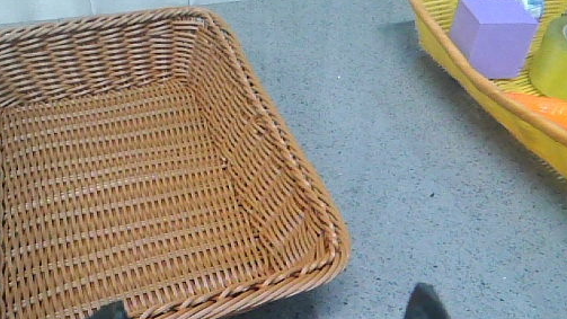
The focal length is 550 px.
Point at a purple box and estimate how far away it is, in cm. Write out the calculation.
Pixel: (492, 28)
Edge pixels: (453, 22), (529, 47)
Span in the image = √((529 − 453)² + (47 − 22)²) = 80 px
Real span ≈ 7.7 cm
Depth = focal length × real span ÷ span in the image = 550 × 7.7 ÷ 80 = 52.9 cm
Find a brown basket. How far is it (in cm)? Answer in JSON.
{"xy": [108, 157], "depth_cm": 45.4}
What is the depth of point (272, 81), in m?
0.568
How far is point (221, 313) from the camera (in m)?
0.293
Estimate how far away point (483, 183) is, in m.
0.468
